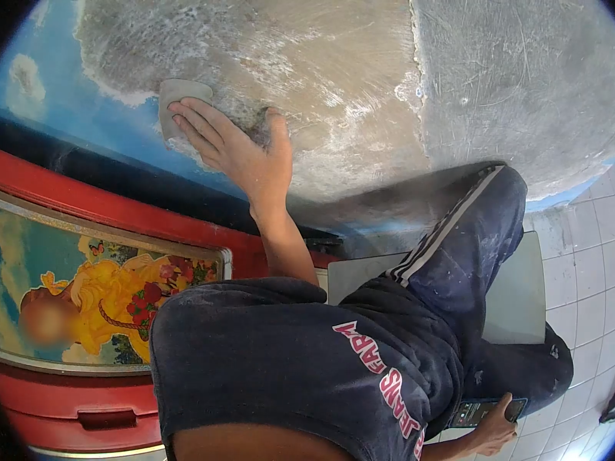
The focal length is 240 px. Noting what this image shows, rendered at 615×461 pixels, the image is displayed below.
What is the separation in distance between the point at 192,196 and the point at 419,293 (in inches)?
20.26

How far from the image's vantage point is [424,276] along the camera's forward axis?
1.216ft

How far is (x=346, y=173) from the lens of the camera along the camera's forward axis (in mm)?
437

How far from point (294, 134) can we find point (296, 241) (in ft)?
0.495

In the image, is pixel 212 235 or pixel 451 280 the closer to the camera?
pixel 451 280

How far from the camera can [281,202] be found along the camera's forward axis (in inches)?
11.14

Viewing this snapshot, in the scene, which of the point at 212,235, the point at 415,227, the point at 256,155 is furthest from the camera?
the point at 415,227

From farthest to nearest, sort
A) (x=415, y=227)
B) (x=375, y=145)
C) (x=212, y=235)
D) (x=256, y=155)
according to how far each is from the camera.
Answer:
(x=415, y=227)
(x=212, y=235)
(x=375, y=145)
(x=256, y=155)

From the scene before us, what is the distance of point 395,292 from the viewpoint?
39.4 cm

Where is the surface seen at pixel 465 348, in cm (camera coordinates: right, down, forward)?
(28.6, 21.7, 32.2)

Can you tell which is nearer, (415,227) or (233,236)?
(233,236)

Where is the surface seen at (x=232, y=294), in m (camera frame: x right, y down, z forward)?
(-0.074, 0.061, 0.216)

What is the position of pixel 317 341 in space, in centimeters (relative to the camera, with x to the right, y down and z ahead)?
(0.9, 10.8, 21.2)

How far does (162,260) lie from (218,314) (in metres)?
0.225

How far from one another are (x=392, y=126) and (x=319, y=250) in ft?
1.905

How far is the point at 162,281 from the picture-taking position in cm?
33.0

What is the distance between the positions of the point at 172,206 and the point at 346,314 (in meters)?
0.456

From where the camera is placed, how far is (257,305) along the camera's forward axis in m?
0.219

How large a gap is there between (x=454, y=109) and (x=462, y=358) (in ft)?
1.330

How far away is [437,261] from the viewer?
1.188ft

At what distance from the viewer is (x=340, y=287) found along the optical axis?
64.4cm

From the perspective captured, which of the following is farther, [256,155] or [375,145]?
[375,145]

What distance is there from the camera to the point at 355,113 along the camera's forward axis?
26.6cm
